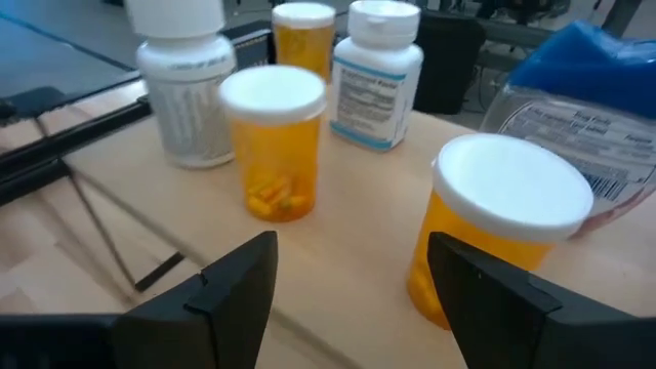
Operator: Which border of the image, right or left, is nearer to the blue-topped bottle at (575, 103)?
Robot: right
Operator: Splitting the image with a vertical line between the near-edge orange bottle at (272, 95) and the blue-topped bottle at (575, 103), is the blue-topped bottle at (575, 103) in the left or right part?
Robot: right
